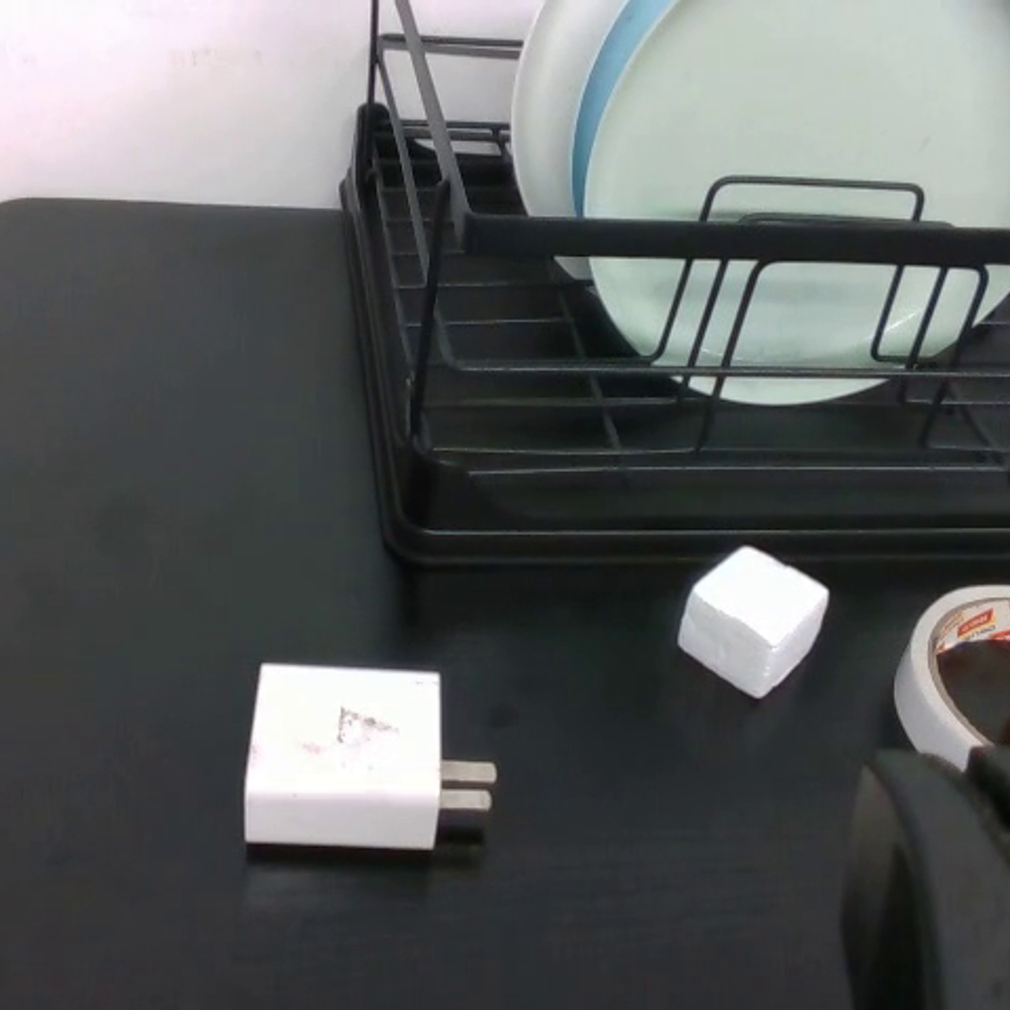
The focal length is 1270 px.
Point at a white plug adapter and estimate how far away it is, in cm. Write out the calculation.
Pixel: (352, 754)
Edge pixels: (367, 847), (374, 669)
Span in the image = √((374 - 367)² + (847 - 669)²) = 178 px
Actual span ≈ 5.0 cm
Distance = focal length × actual span / span in the image = 1270 × 5.0 / 178 = 35.7 cm
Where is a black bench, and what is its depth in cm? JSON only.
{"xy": [112, 529], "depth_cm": 44.6}
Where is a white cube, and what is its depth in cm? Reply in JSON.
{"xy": [756, 619], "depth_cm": 40.5}
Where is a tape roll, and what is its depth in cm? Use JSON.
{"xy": [983, 655], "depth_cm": 44.0}
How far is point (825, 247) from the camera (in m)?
0.389
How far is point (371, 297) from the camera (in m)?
0.547
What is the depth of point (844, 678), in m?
0.427
